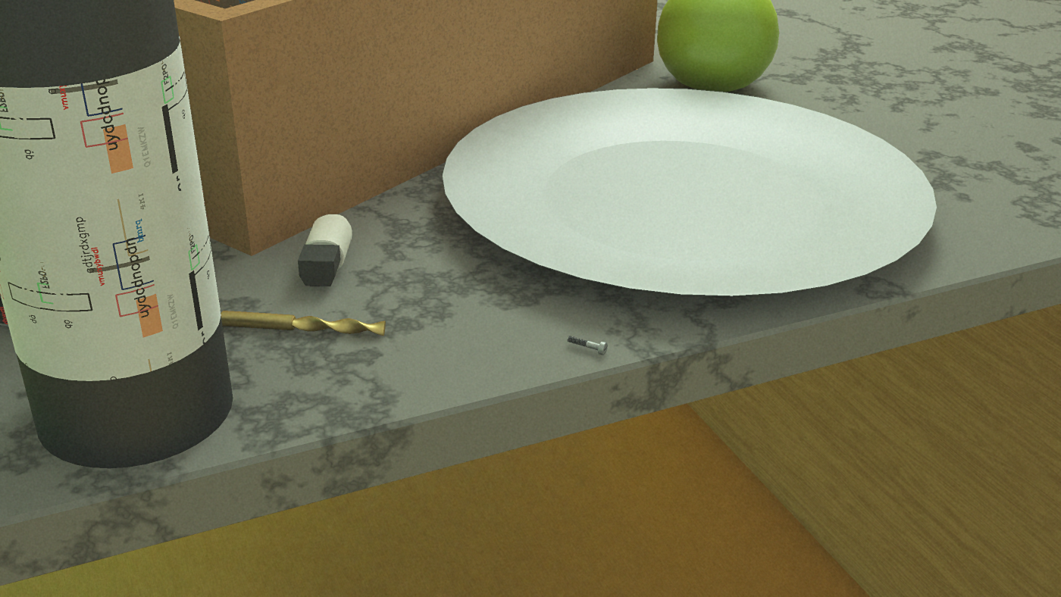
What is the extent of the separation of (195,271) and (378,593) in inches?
44.33

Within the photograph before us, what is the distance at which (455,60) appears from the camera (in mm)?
654

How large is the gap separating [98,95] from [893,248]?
37.0 centimetres

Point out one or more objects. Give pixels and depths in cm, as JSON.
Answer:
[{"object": "bolt", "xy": [589, 345], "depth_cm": 50.0}, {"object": "plate", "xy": [689, 192], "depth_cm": 63.5}]

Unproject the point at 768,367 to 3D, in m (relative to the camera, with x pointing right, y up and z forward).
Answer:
(0.110, -0.032, 0.529)

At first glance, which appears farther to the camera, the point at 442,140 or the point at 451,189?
the point at 442,140

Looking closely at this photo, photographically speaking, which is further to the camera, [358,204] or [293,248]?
[358,204]

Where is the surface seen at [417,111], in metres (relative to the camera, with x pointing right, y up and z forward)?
(-0.063, 0.105, 0.642)

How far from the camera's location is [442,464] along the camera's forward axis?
0.476 metres

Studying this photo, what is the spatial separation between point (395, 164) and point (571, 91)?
169 millimetres

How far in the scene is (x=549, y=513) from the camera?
63.26 inches

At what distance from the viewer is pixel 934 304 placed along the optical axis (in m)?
0.556

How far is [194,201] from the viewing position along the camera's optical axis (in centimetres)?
41.0

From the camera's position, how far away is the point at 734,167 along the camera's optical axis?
0.664 m

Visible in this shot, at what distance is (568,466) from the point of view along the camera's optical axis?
1.697m

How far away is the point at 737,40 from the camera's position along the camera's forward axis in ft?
2.407

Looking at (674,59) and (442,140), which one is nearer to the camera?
(442,140)

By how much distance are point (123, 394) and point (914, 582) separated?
1188 millimetres
